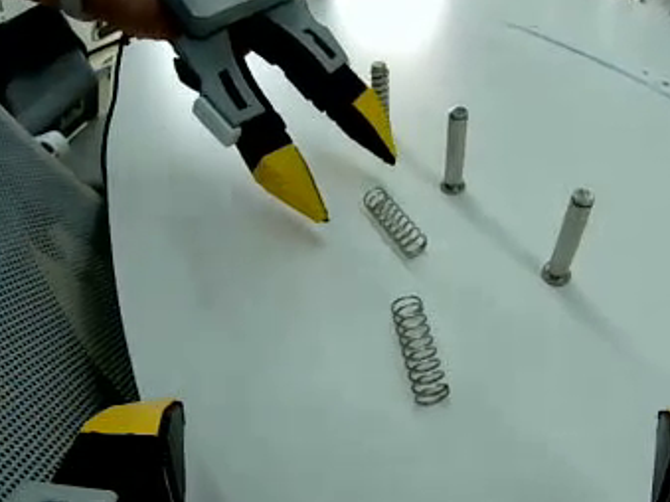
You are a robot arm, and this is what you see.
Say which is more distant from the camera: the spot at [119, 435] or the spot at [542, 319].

the spot at [542, 319]

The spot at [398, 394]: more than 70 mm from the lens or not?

yes

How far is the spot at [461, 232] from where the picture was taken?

around 239 mm

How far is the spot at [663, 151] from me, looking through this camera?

around 274 mm

